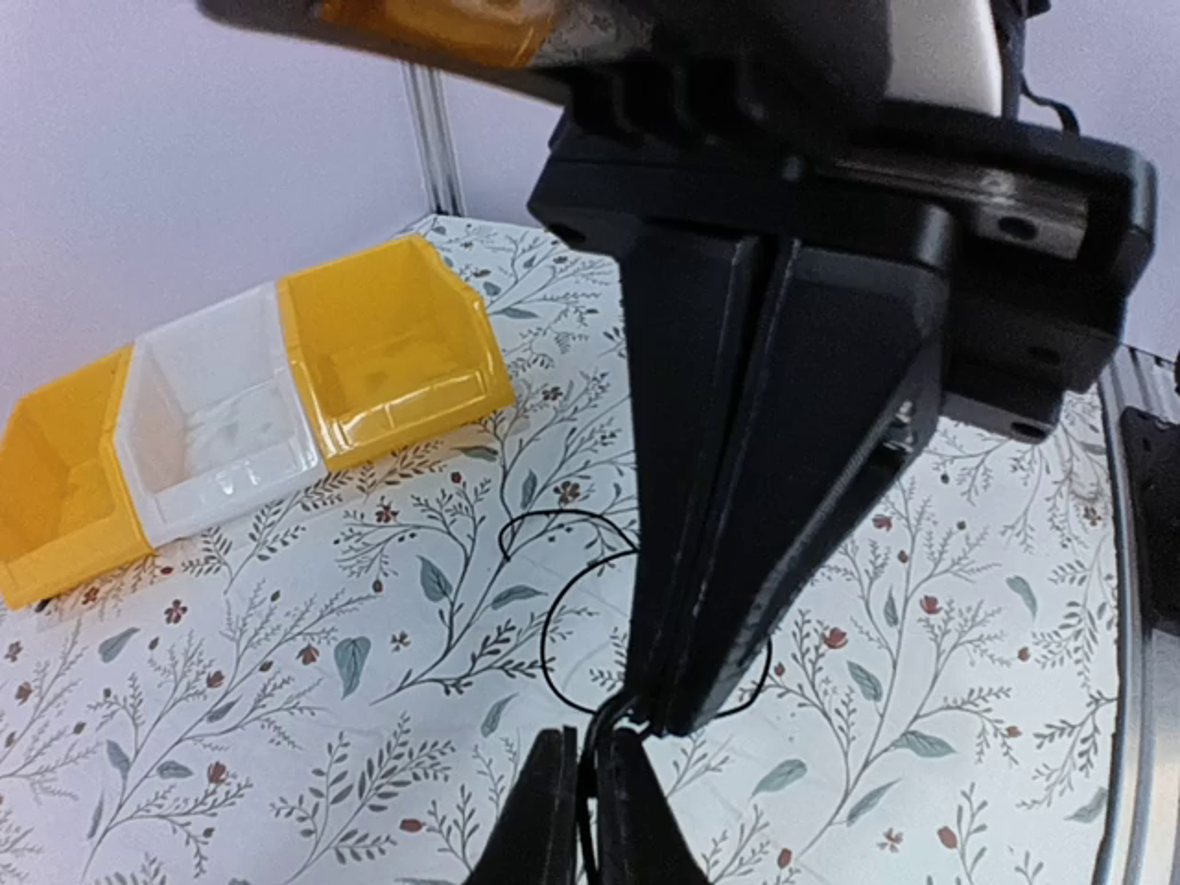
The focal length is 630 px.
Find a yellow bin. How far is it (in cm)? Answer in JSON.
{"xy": [391, 342], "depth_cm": 48.2}
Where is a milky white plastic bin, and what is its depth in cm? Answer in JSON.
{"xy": [214, 441], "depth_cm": 40.8}
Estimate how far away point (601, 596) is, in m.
0.30
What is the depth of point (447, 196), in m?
0.74
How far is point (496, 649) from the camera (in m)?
0.28
